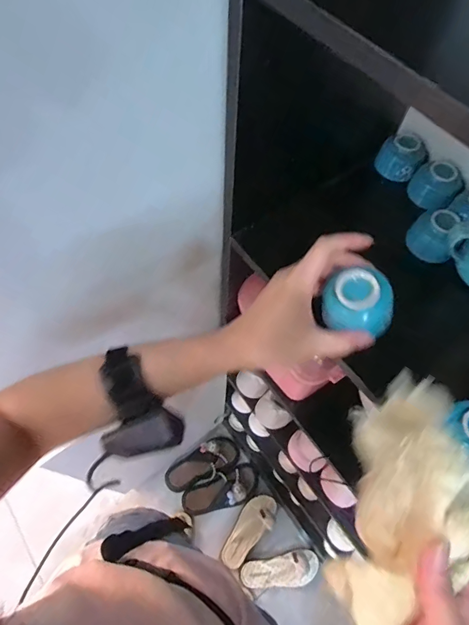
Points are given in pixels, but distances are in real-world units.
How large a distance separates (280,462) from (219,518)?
0.419 m

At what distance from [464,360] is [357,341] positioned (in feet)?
0.864

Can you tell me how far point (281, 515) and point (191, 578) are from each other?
1.014 metres

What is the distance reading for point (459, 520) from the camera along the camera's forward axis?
26.1cm

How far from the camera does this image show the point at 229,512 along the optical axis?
1.396 m

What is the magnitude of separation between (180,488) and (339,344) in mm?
1250

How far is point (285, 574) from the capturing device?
51.04 inches

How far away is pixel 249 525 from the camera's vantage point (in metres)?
1.325

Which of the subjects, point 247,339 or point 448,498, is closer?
point 448,498

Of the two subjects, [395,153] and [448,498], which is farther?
[395,153]

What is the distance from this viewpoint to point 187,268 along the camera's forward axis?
580 mm

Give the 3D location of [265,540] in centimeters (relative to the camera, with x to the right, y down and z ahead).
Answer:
(10.4, 75.7, 134.4)

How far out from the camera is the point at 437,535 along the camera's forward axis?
257 mm

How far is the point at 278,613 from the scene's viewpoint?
1.260 meters

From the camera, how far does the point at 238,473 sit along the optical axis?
53.82 inches

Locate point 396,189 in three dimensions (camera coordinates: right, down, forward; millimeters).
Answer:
(237, -179, 590)

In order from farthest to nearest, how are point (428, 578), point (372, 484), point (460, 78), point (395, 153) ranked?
point (395, 153) > point (460, 78) > point (372, 484) > point (428, 578)

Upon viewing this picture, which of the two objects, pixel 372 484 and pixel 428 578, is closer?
pixel 428 578

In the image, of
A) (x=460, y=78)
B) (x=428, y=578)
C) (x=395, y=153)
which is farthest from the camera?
(x=395, y=153)

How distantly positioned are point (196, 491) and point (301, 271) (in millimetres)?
1283

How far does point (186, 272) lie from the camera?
58.6 cm

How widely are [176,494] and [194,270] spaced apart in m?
1.092

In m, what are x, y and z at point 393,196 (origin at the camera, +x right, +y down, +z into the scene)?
(0.234, -0.171, 0.593)
